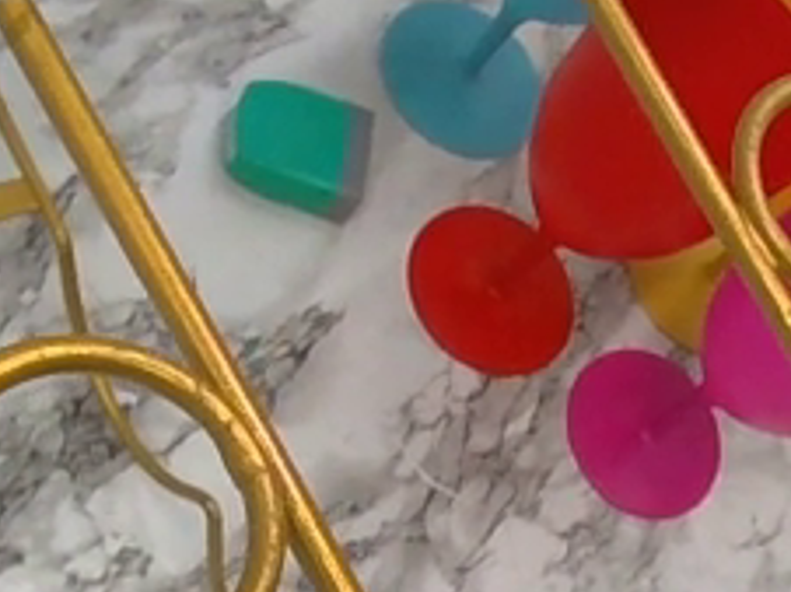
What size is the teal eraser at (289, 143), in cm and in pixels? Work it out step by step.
Real size ≈ 5.4 cm
Edges: (225, 122), (364, 169)
Apparent size = √((364 − 225)² + (169 − 122)²) = 147 px
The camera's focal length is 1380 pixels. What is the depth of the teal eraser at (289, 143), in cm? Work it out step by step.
Distance from the camera = focal length × real size ÷ apparent size = 1380 × 5.4 ÷ 147 = 50.7 cm
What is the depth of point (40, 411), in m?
0.465
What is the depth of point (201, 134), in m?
0.524
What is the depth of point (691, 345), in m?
0.599
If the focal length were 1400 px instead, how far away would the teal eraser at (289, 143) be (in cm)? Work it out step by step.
Distance from the camera = focal length × real size ÷ apparent size = 1400 × 5.4 ÷ 147 = 51.4 cm
